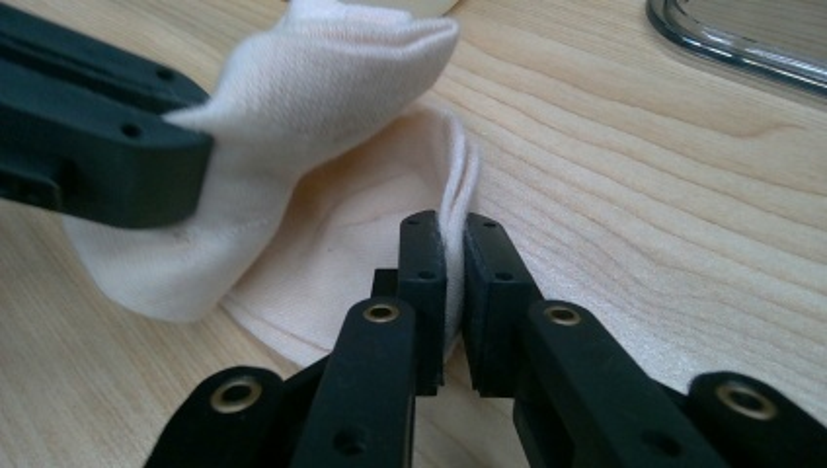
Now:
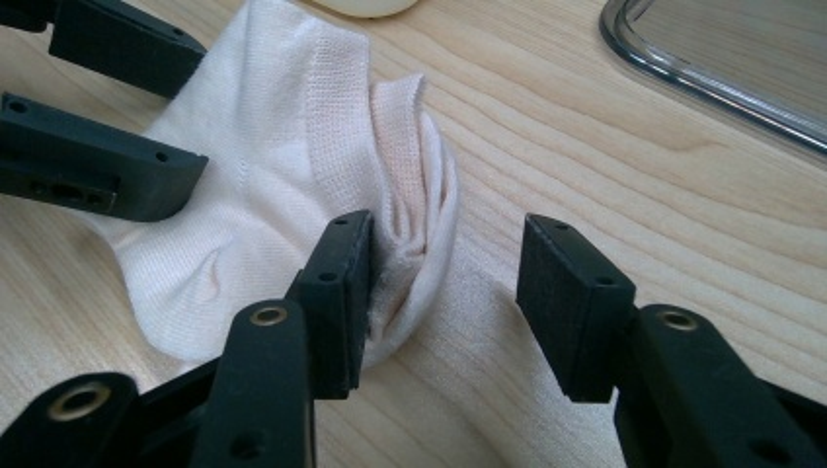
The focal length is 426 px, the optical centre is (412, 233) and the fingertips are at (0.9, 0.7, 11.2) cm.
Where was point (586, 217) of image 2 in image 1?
[641, 215]
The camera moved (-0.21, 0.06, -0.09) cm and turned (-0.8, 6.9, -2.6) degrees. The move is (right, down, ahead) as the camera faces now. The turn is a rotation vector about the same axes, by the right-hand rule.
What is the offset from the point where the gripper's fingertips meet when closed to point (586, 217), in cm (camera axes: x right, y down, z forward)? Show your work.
In image 1: (641, 215)
Lens distortion: small
Without the rotation = (641, 215) rotated by (0.8, -6.9, 2.6) degrees = (579, 219)
Shift in x = 579 - 586 = -7 px, too small to triangulate
Estimated depth ≈ 12.6 cm
Right of the camera = (x - centre x) · depth / focal length = (586 - 412) · 12.6 / 426 = 5.1 cm
Down from the camera = (y - centre y) · depth / focal length = (217 - 233) · 12.6 / 426 = -0.5 cm
Offset = (right, down, depth) - fingertips = (5.1, -0.5, 12.6) - (0.9, 0.7, 11.2) = (4.2, -1.2, 1.4) cm
Between the fingers? no
